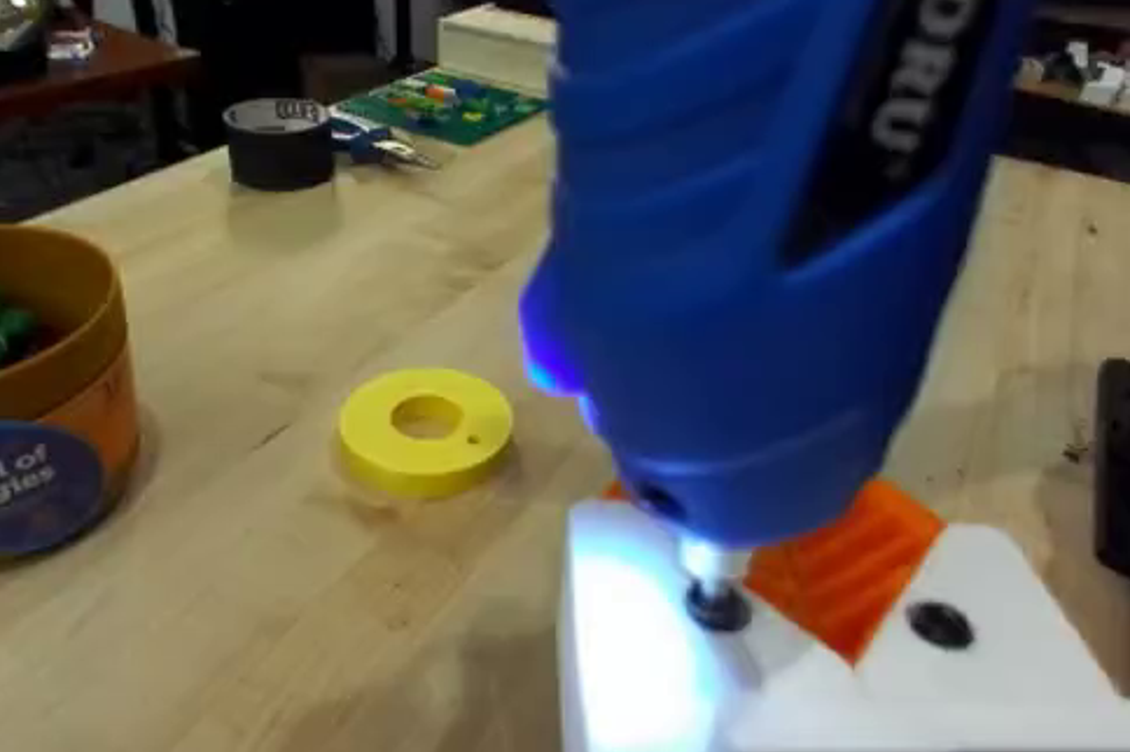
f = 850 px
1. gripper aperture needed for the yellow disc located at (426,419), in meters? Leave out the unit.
0.084
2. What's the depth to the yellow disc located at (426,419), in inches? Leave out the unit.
17.7
